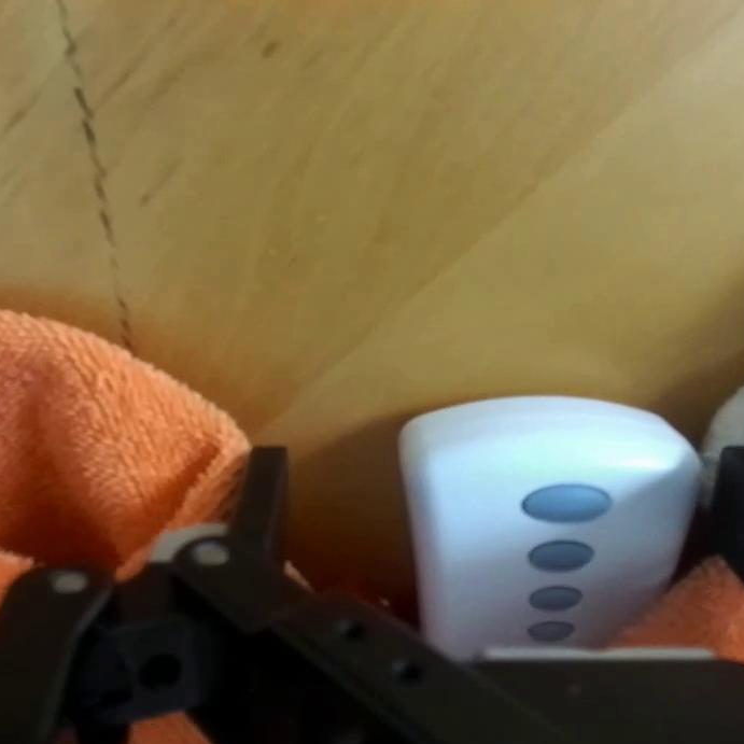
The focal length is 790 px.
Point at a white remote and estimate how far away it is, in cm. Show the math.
Location: (551, 529)
Opposite edges: (412, 534), (694, 509)
Size in pixels = sqrt((694 - 412)**2 + (534 - 509)**2) = 283 px
Physical size ~ 5.7 cm
Distance = focal length * physical size / size in pixels = 790 * 5.7 / 283 = 15.9 cm
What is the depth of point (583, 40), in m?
0.144
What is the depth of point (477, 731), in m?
0.074
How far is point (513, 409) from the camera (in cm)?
16.5
